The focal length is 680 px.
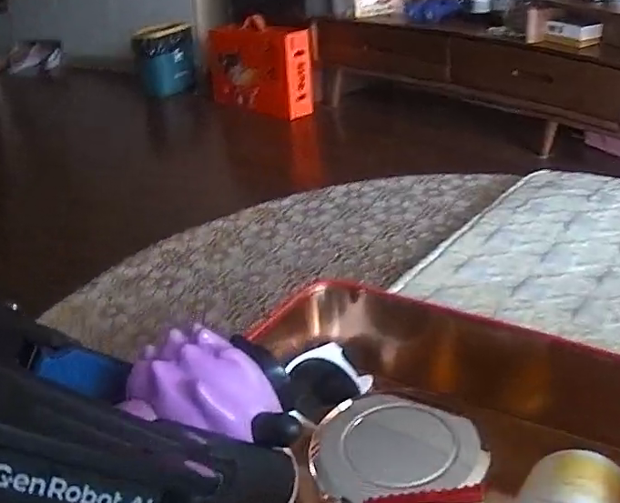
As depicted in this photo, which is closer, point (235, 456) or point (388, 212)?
point (235, 456)

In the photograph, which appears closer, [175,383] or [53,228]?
[175,383]

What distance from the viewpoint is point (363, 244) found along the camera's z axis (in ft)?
1.64

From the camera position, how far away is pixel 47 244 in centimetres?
180.9

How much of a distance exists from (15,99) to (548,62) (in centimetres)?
292.4

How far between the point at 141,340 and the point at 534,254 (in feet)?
0.88

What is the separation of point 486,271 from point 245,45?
6.912 ft

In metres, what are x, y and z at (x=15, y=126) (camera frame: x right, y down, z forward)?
(-1.391, -0.630, 2.963)

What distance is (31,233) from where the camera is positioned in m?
1.89

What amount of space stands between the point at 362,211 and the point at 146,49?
98.19 inches

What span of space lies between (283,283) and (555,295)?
0.18m

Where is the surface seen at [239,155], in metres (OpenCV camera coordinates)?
(-0.223, -0.302, 2.113)

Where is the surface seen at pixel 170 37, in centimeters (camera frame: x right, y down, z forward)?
(-60.9, -91.9, 276.0)

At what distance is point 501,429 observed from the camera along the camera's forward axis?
30.0 cm

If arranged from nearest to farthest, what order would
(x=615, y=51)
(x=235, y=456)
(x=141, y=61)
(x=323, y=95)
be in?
1. (x=235, y=456)
2. (x=615, y=51)
3. (x=323, y=95)
4. (x=141, y=61)

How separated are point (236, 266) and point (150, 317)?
0.08m

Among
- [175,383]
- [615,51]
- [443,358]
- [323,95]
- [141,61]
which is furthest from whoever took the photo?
[141,61]

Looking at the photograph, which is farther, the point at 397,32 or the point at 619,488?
the point at 397,32

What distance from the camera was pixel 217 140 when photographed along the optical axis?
7.426ft

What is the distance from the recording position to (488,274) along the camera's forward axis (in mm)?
436

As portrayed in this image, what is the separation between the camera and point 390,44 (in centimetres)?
207.5

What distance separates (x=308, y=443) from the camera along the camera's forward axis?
0.959 feet

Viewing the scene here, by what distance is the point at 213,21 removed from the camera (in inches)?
109.91
